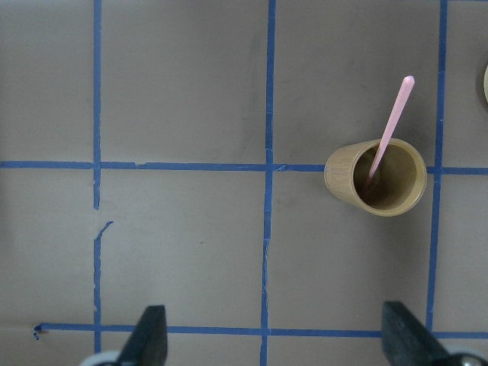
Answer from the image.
[INFO] wrist-cam end effector alignment to the cup at pixel (395, 190) (cm; use signs: + is left and down): (-16.7, -1.9)
[INFO] the cup at pixel (395, 190) along-axis offset from the fingertips (cm): 27.0
